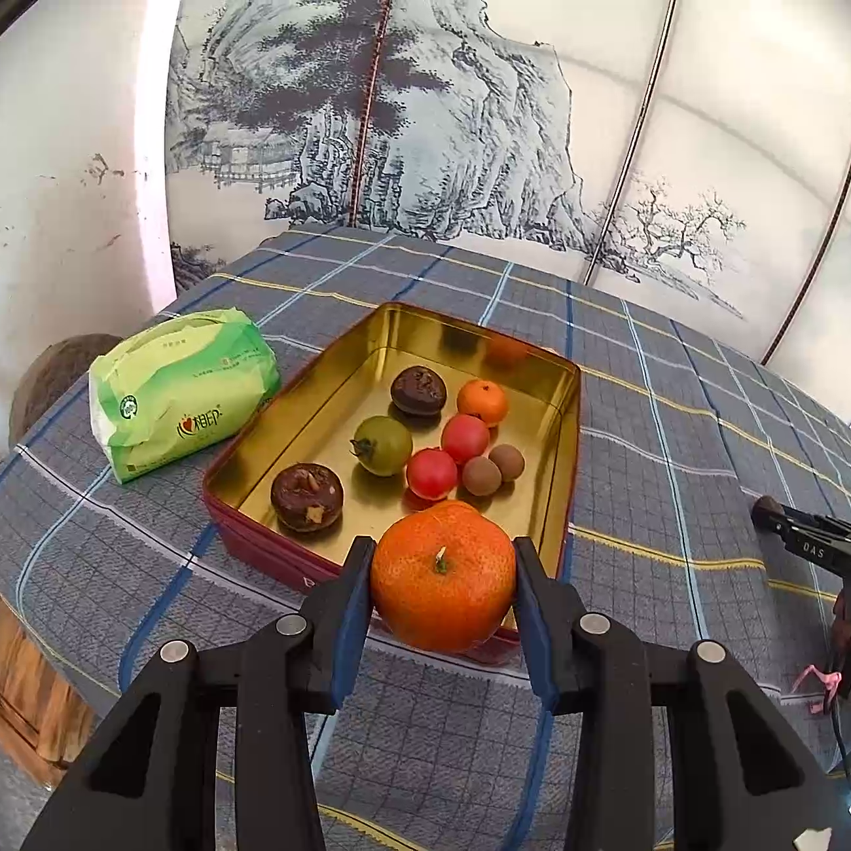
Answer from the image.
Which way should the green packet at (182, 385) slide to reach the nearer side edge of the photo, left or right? left
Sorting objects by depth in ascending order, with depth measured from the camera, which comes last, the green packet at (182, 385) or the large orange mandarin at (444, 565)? the green packet
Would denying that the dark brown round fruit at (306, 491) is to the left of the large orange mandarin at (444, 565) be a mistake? yes
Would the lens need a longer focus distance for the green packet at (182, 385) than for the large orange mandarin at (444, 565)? yes
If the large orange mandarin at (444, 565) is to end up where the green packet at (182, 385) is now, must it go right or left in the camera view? left
